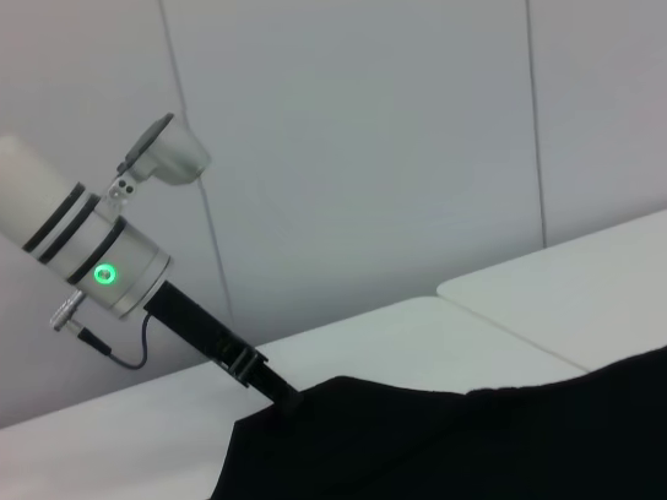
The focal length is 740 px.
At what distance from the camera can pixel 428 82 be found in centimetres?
82.1

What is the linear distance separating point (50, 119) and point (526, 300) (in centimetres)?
50.4

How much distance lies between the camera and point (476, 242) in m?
0.904

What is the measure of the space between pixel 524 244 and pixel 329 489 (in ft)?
1.691

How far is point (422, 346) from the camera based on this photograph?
28.04 inches

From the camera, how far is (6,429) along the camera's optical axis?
69.7cm

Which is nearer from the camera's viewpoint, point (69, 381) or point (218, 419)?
point (218, 419)

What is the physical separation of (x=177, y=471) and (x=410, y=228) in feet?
1.349

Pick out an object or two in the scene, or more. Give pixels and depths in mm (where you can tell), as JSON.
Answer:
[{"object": "lit green ring", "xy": [106, 275]}, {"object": "shirt", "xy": [475, 468], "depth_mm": 499}]

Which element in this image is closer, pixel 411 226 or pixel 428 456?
pixel 428 456

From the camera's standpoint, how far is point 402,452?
21.02 inches

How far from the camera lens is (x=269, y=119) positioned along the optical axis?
30.51 inches

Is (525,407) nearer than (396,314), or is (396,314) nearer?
(525,407)

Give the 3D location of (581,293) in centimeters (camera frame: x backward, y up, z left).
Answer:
(-76.3, -4.4, -25.2)

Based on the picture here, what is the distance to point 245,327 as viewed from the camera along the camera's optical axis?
83.6cm

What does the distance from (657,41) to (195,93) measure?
0.556m

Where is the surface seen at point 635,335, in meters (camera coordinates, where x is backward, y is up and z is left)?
(-0.658, -0.074, -0.264)

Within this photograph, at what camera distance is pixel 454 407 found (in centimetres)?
58.3
